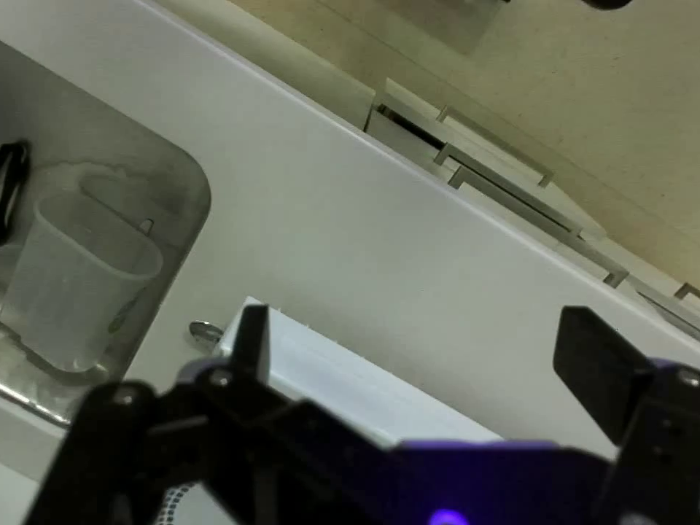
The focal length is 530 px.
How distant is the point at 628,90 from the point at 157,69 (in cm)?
120.8

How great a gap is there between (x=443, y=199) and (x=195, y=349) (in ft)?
1.068

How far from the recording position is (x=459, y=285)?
21.92 inches

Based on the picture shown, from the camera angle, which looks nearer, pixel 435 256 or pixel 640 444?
pixel 640 444

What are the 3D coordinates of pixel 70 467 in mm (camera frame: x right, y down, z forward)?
(-46, 34, 85)

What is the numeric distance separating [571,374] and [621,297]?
0.448 m

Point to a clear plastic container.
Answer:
(74,284)

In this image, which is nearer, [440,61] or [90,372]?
[90,372]

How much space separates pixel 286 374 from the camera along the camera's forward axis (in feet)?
1.526

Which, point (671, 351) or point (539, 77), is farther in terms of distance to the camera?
point (539, 77)

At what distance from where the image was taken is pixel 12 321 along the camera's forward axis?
738mm

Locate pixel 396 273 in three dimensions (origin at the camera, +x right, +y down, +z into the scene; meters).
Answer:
(0.047, 0.012, 0.559)

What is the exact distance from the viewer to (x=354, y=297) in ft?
1.879

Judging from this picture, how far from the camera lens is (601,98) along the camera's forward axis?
1.344 meters

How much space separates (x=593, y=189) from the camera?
144.6 centimetres

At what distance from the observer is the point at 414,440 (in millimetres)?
479

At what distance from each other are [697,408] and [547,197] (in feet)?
3.009

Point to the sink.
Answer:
(133, 130)

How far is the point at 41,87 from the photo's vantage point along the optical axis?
66.2 centimetres
